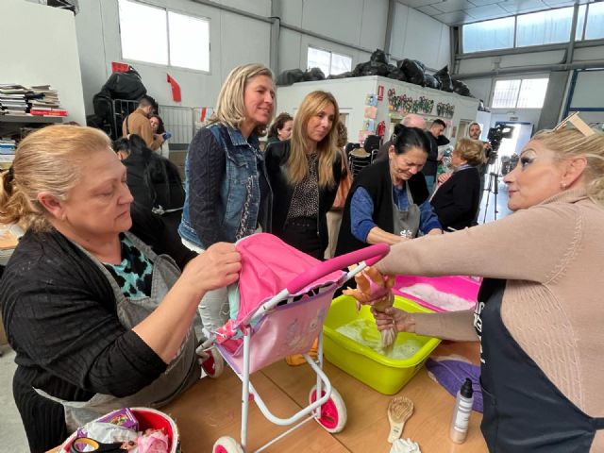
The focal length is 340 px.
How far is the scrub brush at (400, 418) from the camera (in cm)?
101.1
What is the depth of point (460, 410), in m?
0.950
